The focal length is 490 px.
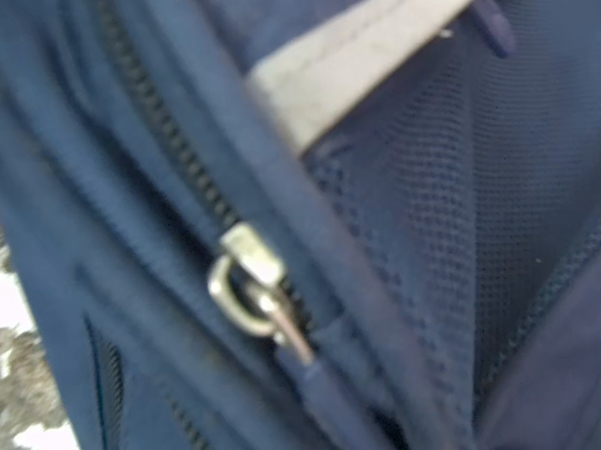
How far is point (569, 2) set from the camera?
13.5cm

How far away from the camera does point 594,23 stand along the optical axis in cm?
13.1

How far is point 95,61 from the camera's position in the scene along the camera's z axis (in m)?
0.07

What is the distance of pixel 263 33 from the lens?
0.07 metres

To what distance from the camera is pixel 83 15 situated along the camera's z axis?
0.227 feet

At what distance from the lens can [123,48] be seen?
0.217 ft

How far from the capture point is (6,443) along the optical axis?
18.6cm

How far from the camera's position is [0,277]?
203mm
